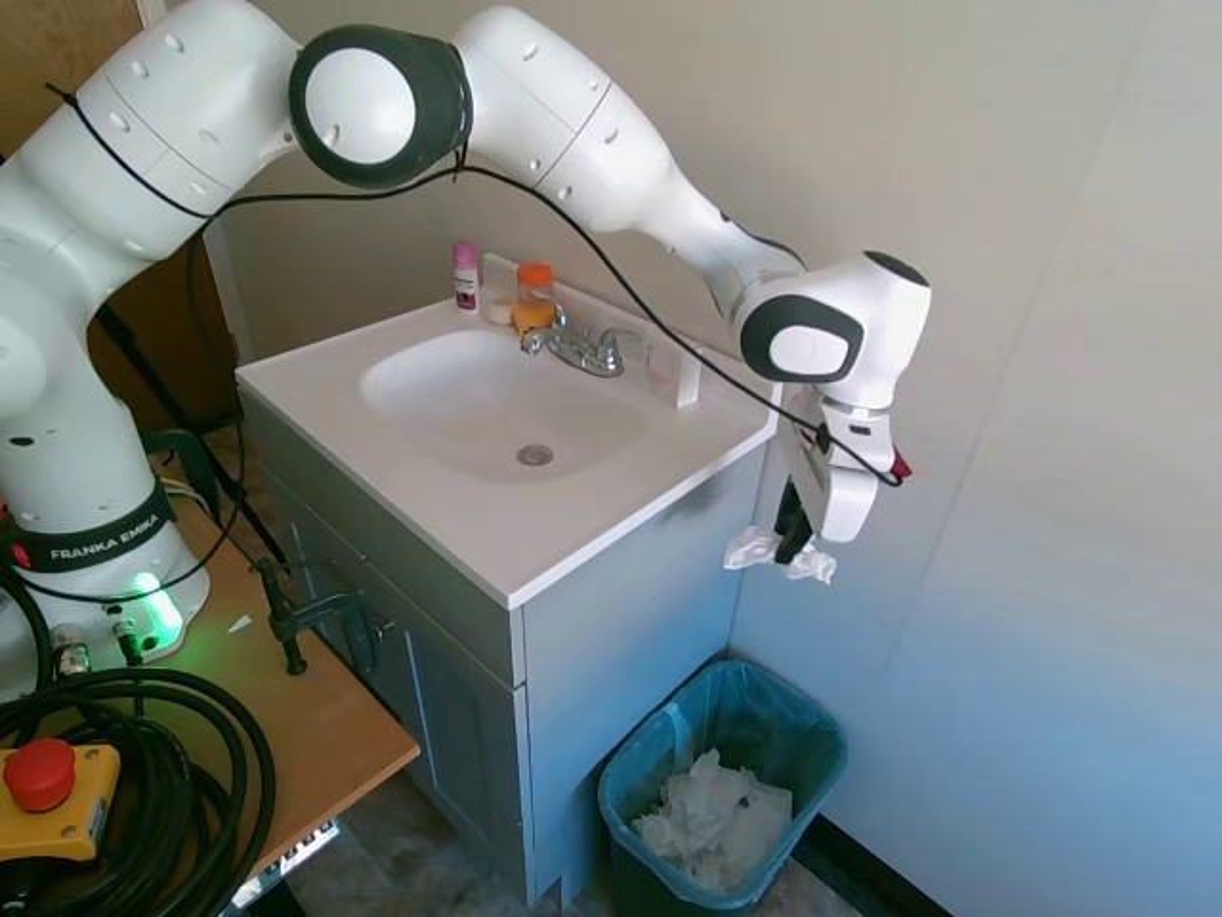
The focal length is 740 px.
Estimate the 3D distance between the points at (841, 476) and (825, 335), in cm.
13.4
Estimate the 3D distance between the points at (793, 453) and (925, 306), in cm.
21.7
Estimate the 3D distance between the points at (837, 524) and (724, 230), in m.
0.30
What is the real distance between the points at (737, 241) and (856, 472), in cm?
25.2
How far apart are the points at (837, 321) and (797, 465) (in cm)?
20.0
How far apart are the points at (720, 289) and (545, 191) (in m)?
0.23
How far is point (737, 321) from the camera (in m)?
0.68
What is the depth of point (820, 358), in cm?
65.7
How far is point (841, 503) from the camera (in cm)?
69.5
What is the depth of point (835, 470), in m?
0.69
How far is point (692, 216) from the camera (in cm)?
70.0
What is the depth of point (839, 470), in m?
0.69
